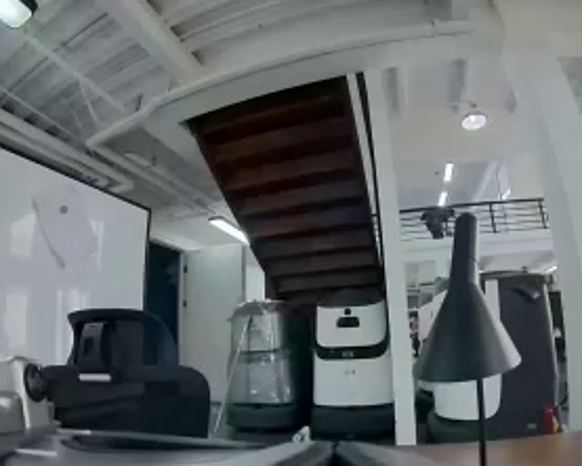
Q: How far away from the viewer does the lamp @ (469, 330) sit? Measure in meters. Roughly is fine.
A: 0.35
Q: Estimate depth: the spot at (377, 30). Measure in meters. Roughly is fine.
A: 1.70
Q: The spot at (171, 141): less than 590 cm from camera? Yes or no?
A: yes
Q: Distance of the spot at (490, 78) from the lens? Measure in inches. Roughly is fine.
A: 184
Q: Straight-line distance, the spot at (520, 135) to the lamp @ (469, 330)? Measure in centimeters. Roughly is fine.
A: 710
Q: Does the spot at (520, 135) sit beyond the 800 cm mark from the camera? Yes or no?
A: no
